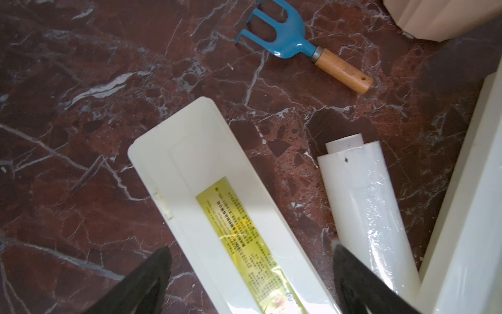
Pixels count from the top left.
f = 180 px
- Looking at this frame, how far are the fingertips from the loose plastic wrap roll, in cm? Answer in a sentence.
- It measures 14.8 cm.
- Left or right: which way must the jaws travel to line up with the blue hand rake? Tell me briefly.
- Should be right.
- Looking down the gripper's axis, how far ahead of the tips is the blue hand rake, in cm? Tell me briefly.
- Something like 21.5 cm.
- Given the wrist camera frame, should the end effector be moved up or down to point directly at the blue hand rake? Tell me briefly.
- Up, in the camera frame.
